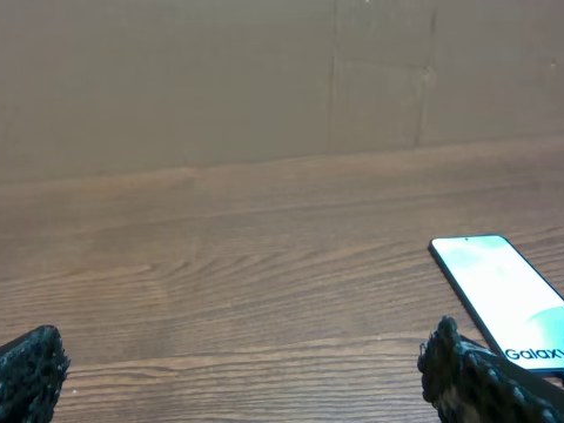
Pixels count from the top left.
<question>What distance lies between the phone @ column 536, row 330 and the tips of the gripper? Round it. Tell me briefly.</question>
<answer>About 0.29m straight-line.</answer>
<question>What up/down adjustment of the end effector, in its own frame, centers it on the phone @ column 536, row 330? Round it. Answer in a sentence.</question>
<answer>Go 0.13m down.</answer>
